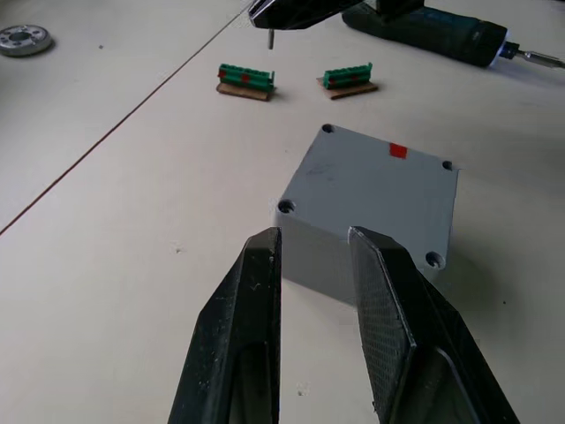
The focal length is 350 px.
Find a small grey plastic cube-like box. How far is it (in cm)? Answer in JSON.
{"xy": [357, 180], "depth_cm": 17.2}
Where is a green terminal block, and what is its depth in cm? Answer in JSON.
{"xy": [234, 75], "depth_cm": 29.7}
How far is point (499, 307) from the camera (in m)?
0.20
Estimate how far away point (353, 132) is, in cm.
19.4
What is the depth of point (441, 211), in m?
0.16
